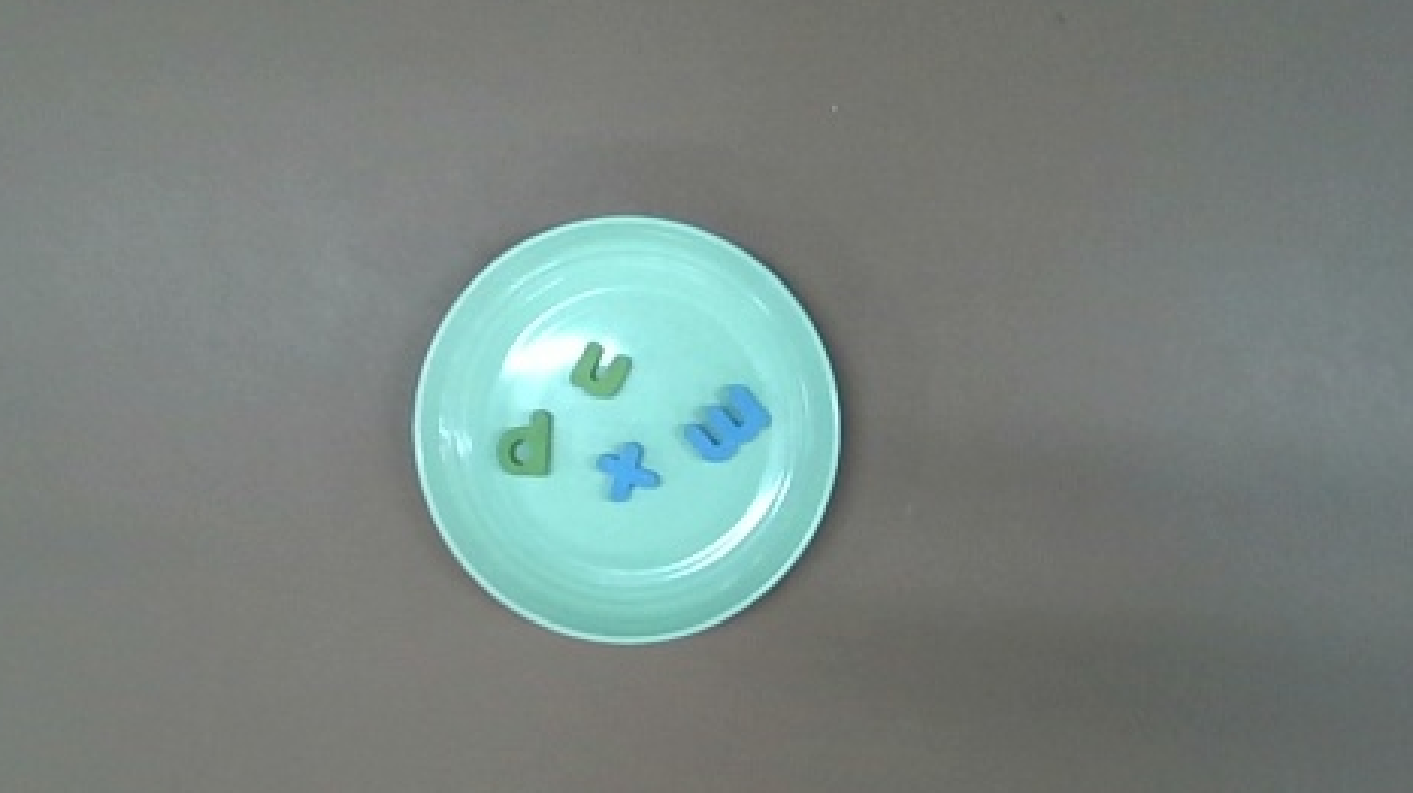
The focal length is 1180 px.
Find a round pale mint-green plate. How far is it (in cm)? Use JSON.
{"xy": [600, 555], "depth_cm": 57.7}
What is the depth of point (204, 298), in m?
0.59
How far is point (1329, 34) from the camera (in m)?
0.53
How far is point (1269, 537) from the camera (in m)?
0.55
